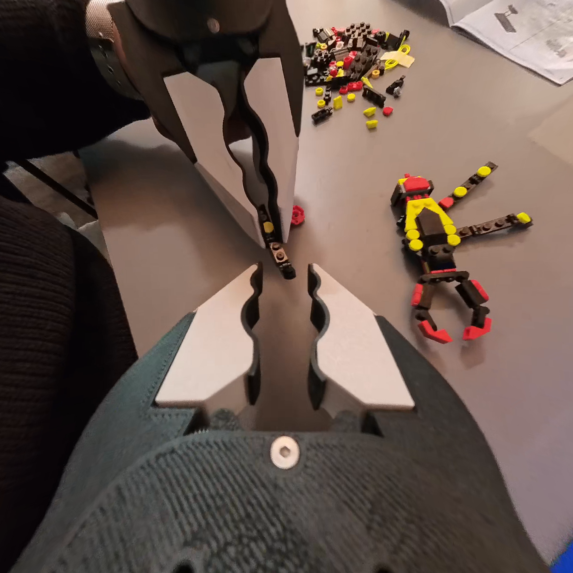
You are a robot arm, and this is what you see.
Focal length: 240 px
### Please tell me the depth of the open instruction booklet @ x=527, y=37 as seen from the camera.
~24.5 centimeters

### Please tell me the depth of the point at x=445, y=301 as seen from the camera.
~16.7 centimeters

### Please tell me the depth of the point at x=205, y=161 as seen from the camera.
~13.4 centimeters

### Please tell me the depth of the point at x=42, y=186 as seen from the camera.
~131.3 centimeters

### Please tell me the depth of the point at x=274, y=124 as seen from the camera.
~14.0 centimeters

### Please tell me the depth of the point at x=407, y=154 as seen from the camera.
~21.5 centimeters

